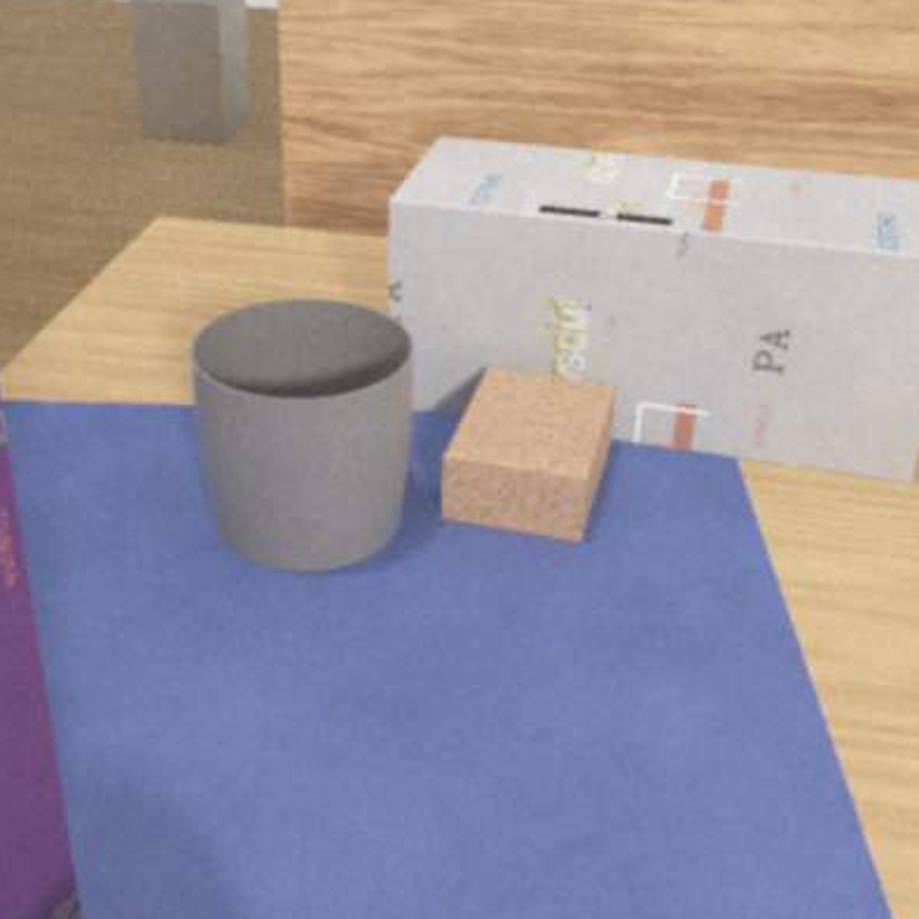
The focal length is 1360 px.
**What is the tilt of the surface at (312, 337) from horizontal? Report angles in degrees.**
89

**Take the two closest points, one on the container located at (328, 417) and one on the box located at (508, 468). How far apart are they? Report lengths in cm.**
1.2

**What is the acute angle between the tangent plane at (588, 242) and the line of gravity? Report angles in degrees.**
0

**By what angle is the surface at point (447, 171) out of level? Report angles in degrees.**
0

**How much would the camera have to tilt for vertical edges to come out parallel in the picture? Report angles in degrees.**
32

